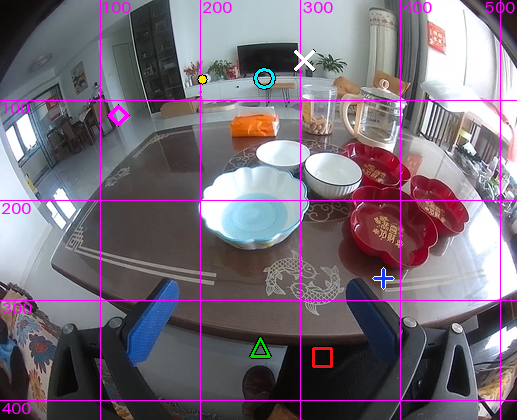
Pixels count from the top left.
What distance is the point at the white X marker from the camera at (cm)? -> 206 cm.
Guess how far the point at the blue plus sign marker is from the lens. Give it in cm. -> The point at the blue plus sign marker sits about 25 cm away.
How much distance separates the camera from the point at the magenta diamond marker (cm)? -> 298 cm, roughly.
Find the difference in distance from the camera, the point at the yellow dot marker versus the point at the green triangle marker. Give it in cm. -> Around 161 cm deeper.
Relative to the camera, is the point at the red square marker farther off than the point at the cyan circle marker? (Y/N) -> N
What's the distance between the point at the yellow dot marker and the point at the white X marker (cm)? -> Approximately 152 cm.
